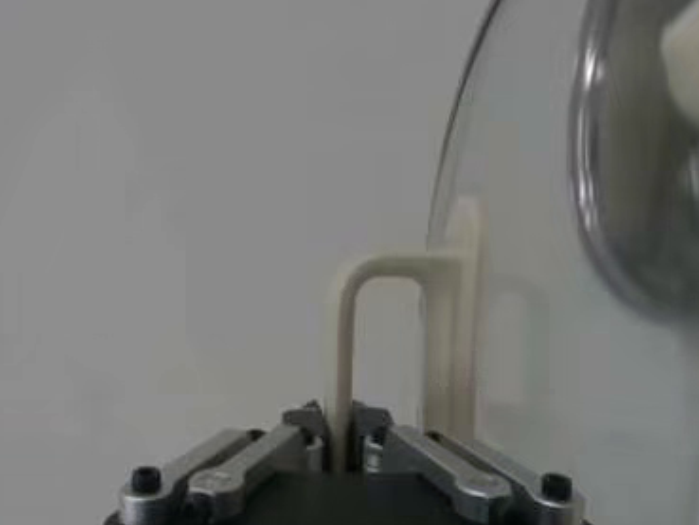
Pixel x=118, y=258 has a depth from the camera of 20.6 in.
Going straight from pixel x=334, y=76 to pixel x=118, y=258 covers 9.5 in.
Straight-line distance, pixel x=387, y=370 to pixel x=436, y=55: 10.7 in.
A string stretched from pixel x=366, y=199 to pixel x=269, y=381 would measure 6.9 in.
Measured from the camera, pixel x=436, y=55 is 21.1 in away.
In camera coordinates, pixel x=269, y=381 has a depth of 20.9 in.
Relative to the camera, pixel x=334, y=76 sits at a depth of 20.9 in.
